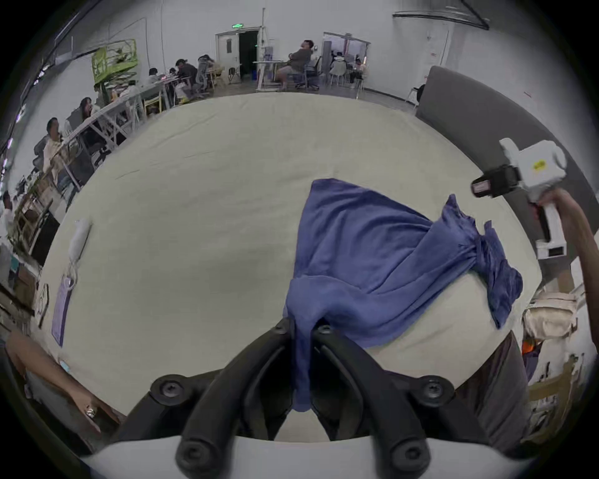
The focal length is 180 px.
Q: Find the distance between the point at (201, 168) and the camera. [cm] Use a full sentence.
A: From where the picture was taken, the point at (201, 168) is about 35.1 cm away.
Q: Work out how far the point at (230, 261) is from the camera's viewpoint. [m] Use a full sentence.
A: The point at (230, 261) appears at a camera distance of 0.231 m.
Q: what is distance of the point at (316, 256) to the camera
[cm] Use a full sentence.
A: The distance between the lens and the point at (316, 256) is 24.2 cm.
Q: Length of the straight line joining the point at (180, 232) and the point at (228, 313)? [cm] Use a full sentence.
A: The 3D distance between the point at (180, 232) and the point at (228, 313) comes to 16.1 cm.
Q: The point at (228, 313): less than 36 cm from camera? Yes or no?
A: Yes.
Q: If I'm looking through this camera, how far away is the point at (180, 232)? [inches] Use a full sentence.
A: Seen from the camera, the point at (180, 232) lies at a depth of 9.9 in.
